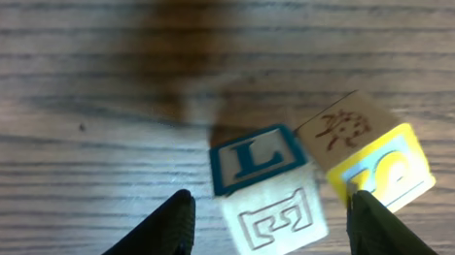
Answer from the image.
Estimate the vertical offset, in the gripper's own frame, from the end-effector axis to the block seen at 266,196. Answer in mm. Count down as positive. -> -6
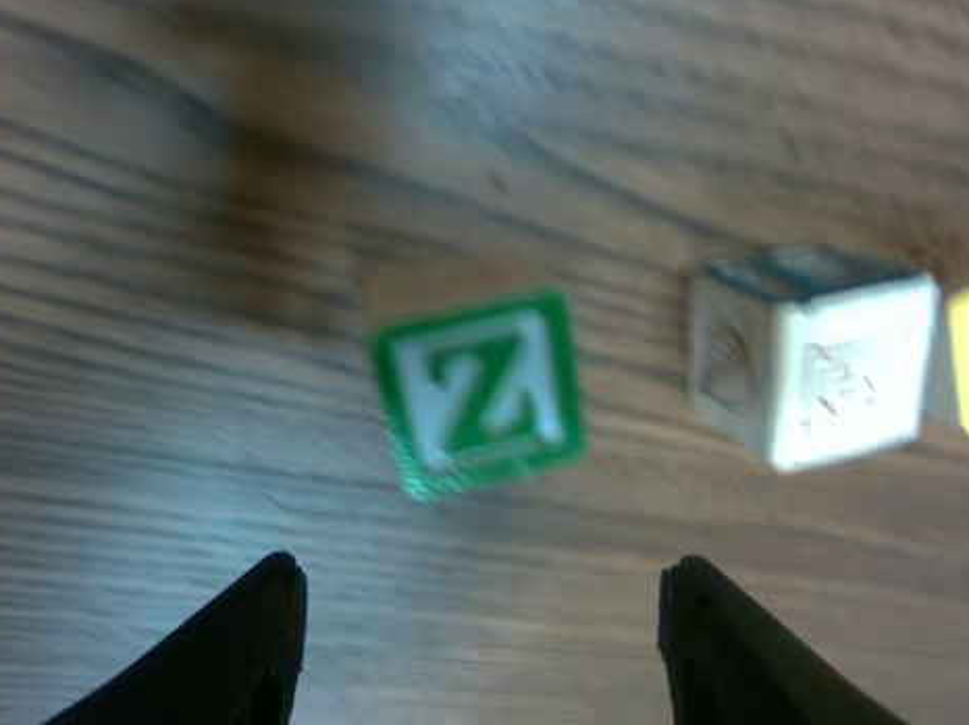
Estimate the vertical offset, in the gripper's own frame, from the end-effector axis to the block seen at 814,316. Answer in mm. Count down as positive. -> -30
